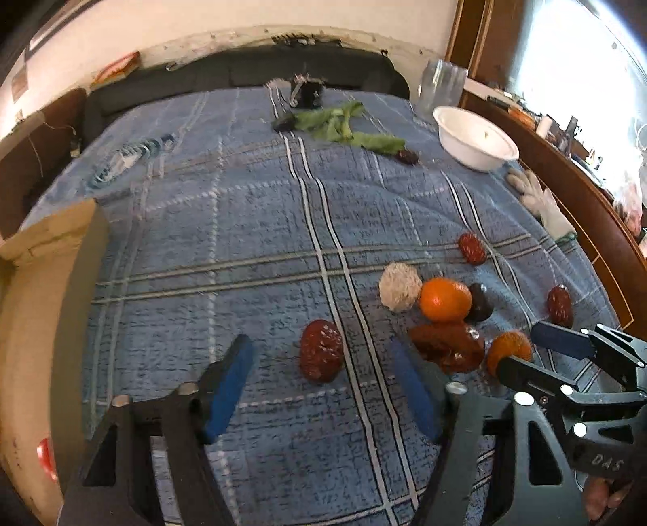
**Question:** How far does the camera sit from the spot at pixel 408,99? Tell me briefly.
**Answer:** Seen from the camera, the spot at pixel 408,99 lies at a depth of 103.2 centimetres.

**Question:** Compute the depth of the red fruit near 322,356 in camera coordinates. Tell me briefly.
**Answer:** The distance between the lens and the red fruit near 322,356 is 11.0 centimetres.

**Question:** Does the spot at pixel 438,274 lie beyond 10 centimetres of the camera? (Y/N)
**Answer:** Y.

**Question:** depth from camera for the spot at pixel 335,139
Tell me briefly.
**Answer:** Seen from the camera, the spot at pixel 335,139 lies at a depth of 26.5 centimetres.

